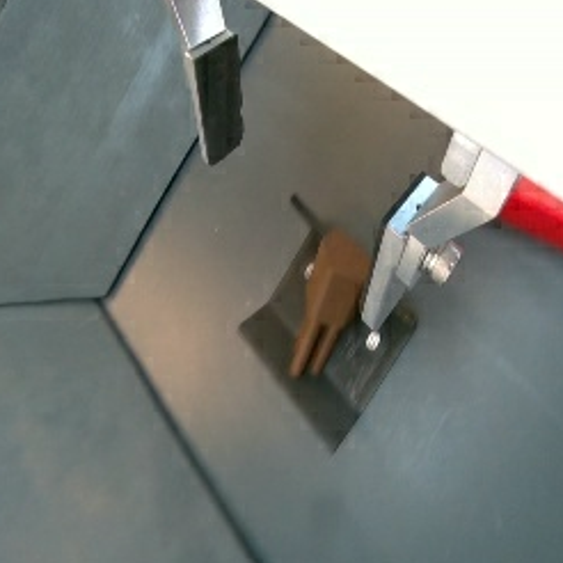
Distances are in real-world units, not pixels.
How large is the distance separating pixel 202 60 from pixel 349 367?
9.51 inches

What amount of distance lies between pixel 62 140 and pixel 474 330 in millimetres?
433

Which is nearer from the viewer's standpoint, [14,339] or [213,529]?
[213,529]

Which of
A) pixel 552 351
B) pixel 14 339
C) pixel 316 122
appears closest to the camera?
pixel 552 351

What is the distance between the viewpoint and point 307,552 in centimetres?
32.5

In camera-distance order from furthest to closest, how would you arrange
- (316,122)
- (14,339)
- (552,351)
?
(14,339) > (316,122) > (552,351)

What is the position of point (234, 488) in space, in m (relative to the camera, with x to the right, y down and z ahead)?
(-0.047, 0.156, 0.356)

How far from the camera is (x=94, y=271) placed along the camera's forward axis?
0.425 m

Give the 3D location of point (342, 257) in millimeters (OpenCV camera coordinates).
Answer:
(44, -13, 261)

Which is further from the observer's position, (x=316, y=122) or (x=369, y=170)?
(x=316, y=122)

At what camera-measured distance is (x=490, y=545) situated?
0.278 m

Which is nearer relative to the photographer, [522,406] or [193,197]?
[522,406]

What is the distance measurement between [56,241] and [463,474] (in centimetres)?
45.2

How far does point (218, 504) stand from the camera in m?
0.358

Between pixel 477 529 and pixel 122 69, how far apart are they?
0.465 m

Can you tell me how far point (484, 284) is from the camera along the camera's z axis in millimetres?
301

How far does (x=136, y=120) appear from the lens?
0.393 meters

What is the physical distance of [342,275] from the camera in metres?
0.252

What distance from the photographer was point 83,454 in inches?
13.71

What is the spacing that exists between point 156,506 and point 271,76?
354mm

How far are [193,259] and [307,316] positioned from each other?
17.3 cm

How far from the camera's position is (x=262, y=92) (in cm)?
39.5

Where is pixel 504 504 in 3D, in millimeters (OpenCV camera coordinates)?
(174, 131, 278)
